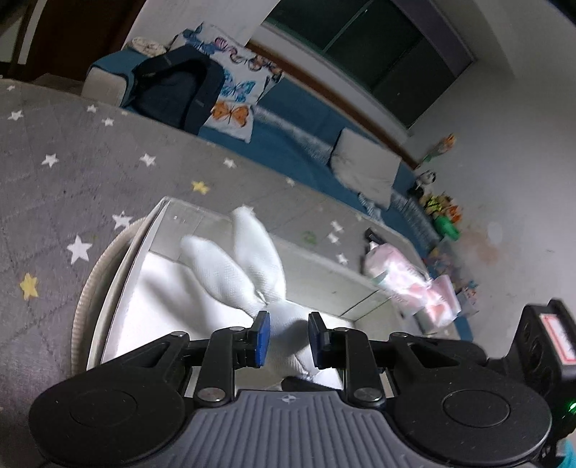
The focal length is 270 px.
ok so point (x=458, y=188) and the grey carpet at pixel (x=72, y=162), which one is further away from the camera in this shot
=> Point (x=458, y=188)
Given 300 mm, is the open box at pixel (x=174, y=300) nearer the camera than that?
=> Yep
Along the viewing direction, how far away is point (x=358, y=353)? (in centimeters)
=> 8.1 cm
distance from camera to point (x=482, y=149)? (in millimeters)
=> 1851 mm
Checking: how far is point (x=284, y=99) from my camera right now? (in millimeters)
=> 1548 mm
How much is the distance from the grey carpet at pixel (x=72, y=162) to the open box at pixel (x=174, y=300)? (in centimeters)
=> 21.1 cm
